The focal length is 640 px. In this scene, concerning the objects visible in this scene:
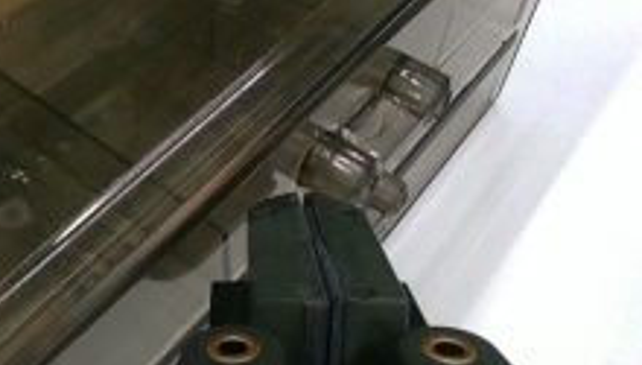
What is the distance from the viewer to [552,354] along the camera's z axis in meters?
0.19

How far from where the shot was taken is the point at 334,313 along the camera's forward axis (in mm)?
80

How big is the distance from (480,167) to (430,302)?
57 mm

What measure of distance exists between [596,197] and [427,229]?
2.38 inches

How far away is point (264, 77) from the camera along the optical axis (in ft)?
0.28

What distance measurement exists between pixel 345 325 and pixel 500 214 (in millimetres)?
147

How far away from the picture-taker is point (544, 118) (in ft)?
0.80

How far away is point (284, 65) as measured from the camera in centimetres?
8.8

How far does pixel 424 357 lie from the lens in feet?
0.24

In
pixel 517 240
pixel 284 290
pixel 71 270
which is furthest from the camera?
pixel 517 240

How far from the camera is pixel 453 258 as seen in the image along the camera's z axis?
0.20 metres

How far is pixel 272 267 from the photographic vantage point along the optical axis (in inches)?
3.43

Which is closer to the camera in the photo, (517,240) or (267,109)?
(267,109)

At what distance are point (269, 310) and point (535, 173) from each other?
0.17 m

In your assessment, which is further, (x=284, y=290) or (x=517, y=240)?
(x=517, y=240)

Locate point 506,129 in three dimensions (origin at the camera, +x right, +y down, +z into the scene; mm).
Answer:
(66, -19, 239)

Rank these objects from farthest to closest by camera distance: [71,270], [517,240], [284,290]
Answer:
[517,240] > [284,290] > [71,270]

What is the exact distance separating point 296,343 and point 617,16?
256 millimetres

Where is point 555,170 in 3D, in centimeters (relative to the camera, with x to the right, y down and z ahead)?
(8.0, -0.4, 22.9)

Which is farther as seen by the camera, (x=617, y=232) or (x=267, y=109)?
(x=617, y=232)

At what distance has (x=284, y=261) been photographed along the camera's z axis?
0.09 metres

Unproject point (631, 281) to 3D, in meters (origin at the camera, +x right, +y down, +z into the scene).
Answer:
(0.095, 0.031, 0.205)
